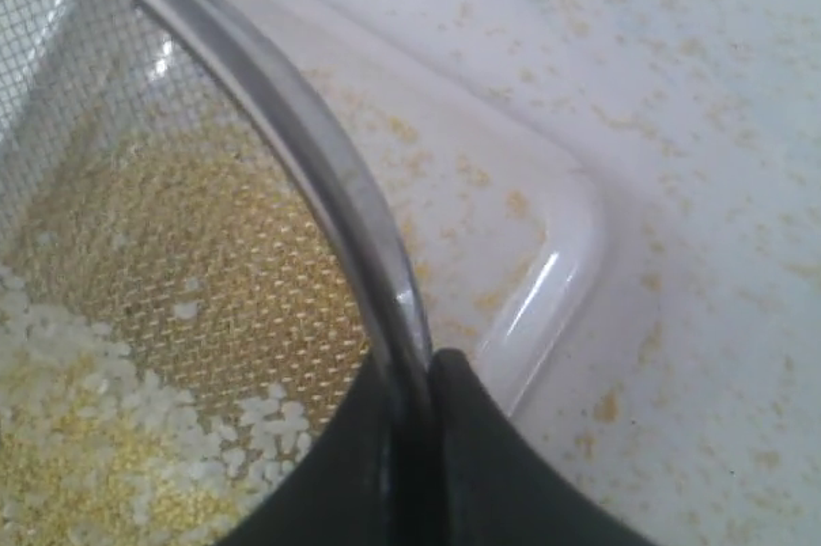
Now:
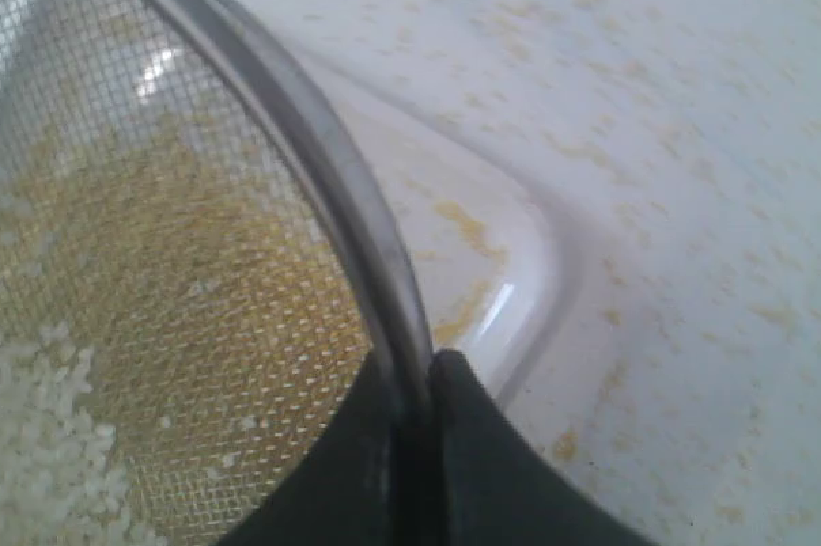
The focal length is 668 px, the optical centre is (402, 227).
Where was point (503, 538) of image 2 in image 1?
on the gripper
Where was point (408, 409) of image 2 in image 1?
on the gripper
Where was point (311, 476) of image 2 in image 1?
on the gripper
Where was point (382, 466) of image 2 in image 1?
on the gripper
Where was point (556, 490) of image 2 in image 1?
on the gripper
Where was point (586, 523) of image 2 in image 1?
on the gripper
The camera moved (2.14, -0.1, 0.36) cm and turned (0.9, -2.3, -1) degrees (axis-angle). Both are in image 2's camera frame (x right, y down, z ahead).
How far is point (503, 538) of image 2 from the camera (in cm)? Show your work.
Match in image 1: it moves with the camera, so can't triangulate
Estimated depth ≈ 6.4 cm
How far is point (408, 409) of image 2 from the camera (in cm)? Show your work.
Match in image 1: it moves with the camera, so can't triangulate
Estimated depth ≈ 10.0 cm
